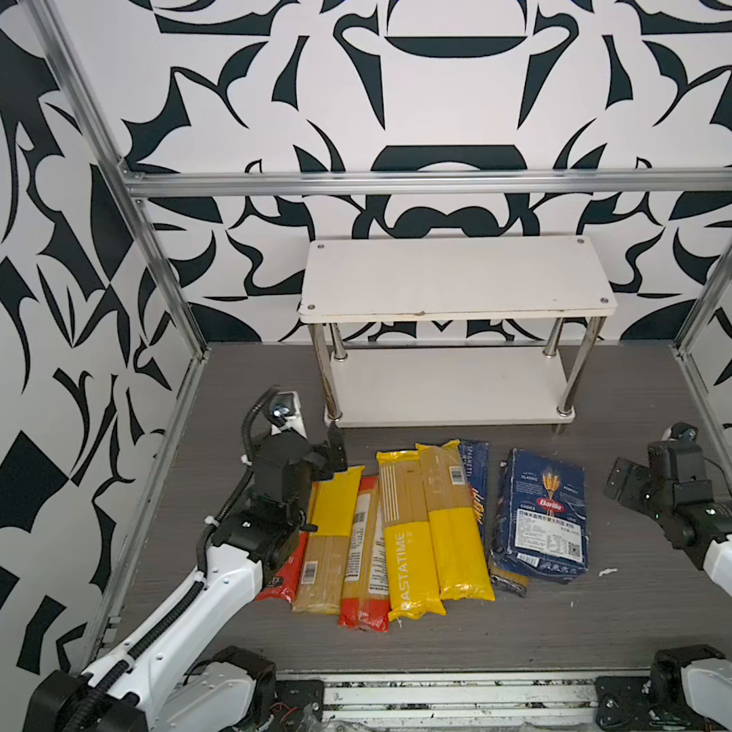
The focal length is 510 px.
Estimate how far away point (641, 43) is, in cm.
79.7
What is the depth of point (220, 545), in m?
0.567
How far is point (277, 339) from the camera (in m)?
1.272
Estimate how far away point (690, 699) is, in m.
0.632
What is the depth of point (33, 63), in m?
0.767
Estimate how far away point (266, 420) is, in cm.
66.6
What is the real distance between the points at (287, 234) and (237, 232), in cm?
10.1
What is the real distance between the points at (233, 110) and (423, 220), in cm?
38.5
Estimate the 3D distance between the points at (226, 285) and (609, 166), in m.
0.827
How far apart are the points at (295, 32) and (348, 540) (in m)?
0.816
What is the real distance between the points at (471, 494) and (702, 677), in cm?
43.7
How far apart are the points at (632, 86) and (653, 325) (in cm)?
56.3
